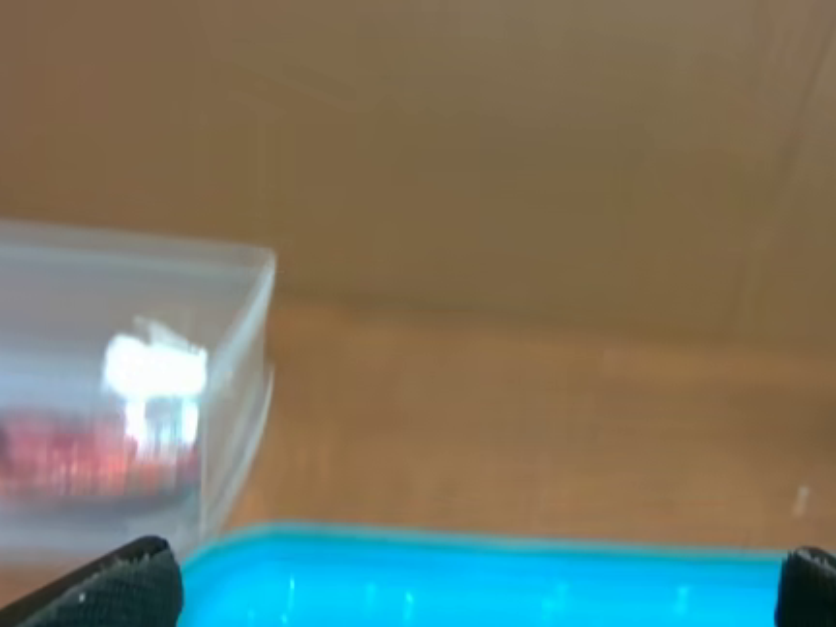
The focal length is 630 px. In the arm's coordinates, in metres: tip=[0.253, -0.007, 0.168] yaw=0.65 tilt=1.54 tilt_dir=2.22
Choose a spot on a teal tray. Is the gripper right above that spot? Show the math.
Teal tray: pixel (335, 610)
Spot straight below the gripper: below the image
Offset right in the image: about -0.042 m
Offset up in the image: about 0.137 m
Image right, in the arm's axes = (cos(yaw), sin(yaw)) = (cos(0.65), sin(0.65)) = (0.796, 0.605)
Image up, in the arm's axes = (-sin(yaw), cos(yaw)) = (-0.605, 0.796)
Move = offset right * image right + offset up * image up = -0.042 * (0.796, 0.605) + 0.137 * (-0.605, 0.796) = (-0.116, 0.084) m
New position = tip + move = (0.253, -0.007) + (-0.116, 0.084) = (0.137, 0.077) m
Distance to move = sqrt((-0.116)^2 + 0.084^2) = 0.143 m
Lined up (within 0.02 m)? 0.143 >= 0.02, so no
